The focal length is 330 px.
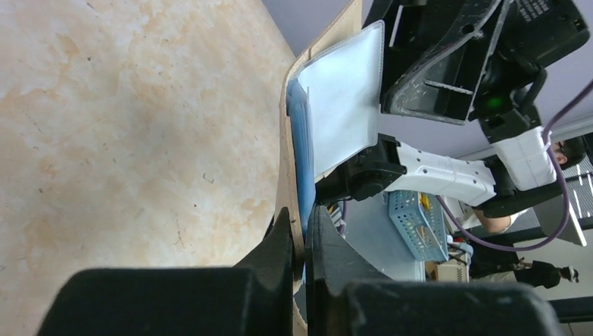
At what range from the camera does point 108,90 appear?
30.1 centimetres

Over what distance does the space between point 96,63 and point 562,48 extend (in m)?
0.42

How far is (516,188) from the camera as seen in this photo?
51.4 cm

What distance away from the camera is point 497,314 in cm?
3.1

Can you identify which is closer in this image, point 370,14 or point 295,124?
point 295,124

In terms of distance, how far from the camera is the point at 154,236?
0.29 meters

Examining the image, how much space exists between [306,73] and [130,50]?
10.28 inches

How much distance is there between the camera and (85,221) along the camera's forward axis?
250 millimetres

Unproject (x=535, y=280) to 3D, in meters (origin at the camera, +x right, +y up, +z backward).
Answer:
(2.861, -1.340, -3.772)

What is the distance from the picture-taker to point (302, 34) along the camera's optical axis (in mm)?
707

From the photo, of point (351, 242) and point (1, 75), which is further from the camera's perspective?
point (351, 242)

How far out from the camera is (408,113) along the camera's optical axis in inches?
8.42

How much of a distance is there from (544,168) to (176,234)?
50.0 centimetres

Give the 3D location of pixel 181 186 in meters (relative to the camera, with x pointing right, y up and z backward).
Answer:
(-0.116, -0.019, -0.334)

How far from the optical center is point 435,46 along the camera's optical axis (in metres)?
0.21

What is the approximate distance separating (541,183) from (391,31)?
39.8 cm

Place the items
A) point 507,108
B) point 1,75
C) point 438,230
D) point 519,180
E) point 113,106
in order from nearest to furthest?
point 1,75 → point 113,106 → point 507,108 → point 519,180 → point 438,230

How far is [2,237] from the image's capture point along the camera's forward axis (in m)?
0.21

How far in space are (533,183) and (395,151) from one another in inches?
9.01

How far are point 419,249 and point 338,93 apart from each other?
789mm

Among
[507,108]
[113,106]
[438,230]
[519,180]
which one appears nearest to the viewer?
[113,106]

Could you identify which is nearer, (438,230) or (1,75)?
(1,75)

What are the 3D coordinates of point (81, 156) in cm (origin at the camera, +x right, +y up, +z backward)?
(-17.1, 0.9, -26.3)
